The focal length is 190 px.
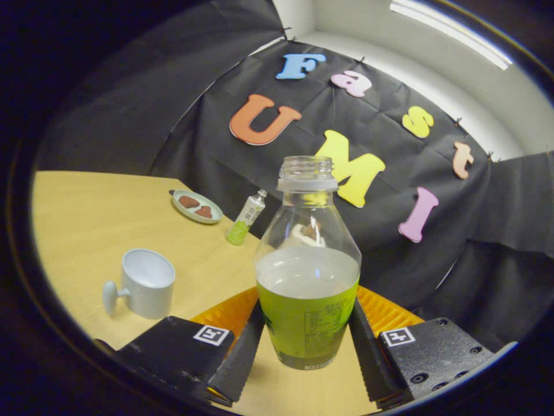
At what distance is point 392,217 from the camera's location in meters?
0.73

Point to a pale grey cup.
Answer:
(146, 283)

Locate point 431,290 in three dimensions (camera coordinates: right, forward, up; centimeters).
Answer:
(83.3, 66.1, -53.8)

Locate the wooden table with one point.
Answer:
(92,219)

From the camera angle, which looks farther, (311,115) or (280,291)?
(311,115)

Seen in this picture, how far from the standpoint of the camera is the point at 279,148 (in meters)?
0.80

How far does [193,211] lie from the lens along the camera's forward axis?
634mm

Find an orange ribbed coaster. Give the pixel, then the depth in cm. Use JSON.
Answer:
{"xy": [390, 311], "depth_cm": 7.8}

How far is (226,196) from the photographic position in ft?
2.69

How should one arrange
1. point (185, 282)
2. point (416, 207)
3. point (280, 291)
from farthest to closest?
point (416, 207) > point (185, 282) > point (280, 291)

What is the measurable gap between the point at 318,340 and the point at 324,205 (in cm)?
9.7

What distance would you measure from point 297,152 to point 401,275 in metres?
0.85

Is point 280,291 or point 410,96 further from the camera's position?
point 410,96

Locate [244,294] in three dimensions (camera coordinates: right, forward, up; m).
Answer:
(-0.026, 0.121, -0.072)

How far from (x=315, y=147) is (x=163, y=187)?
2.326 ft

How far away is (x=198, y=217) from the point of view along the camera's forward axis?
0.60 metres

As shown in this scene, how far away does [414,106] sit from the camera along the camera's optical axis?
2.371ft

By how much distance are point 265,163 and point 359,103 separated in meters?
0.64

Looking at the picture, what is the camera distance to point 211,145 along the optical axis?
817mm

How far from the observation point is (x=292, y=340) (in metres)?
0.09

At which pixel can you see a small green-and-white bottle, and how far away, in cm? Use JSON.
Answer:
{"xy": [244, 218], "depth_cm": 56.6}

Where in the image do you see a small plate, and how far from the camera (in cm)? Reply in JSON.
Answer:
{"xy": [196, 206], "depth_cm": 68.0}
